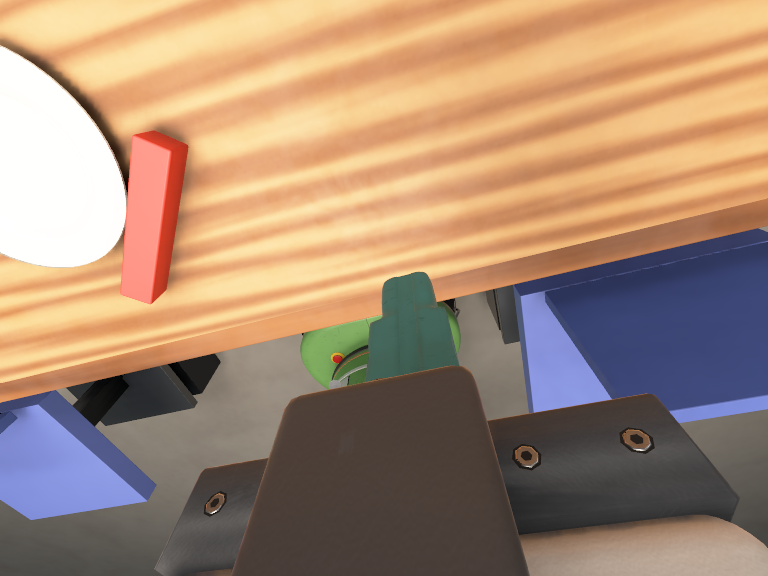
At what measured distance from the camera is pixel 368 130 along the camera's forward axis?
0.904 ft

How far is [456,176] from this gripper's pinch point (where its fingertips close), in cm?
17.3

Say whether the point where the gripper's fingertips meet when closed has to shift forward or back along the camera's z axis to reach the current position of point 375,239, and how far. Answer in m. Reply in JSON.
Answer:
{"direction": "forward", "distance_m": 0.165}

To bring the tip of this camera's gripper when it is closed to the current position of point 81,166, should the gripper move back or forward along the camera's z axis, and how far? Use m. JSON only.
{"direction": "forward", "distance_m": 0.130}

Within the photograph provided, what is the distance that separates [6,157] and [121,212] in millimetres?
93

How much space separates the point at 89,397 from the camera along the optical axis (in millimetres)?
1151

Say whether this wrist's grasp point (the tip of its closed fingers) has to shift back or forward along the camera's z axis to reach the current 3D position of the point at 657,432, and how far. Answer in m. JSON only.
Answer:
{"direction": "back", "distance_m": 0.099}

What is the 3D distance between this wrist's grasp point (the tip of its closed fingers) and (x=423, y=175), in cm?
16.8

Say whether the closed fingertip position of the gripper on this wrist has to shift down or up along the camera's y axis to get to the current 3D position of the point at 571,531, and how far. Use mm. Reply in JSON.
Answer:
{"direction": "down", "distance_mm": 30}

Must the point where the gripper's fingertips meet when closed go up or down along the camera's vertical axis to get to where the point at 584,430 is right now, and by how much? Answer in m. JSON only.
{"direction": "down", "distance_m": 0.019}

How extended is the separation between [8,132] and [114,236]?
101 mm

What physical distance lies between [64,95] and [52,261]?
0.154m

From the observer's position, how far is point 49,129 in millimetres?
275

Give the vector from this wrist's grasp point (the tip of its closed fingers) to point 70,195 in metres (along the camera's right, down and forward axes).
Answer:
(-0.279, -0.084, 0.143)

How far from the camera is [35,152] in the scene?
0.930 ft

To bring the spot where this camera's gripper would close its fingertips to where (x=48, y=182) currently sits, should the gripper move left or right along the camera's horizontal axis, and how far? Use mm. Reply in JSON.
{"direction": "left", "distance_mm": 293}

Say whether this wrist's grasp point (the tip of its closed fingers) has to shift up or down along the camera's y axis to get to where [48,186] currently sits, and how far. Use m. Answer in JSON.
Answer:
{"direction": "up", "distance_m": 0.091}

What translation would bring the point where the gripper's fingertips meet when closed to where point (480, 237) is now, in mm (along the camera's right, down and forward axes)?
(75, -51, 162)

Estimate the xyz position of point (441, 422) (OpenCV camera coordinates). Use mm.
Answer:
(8, 18, 46)

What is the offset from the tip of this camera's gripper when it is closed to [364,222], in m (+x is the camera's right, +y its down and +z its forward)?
(-0.030, -0.064, 0.156)
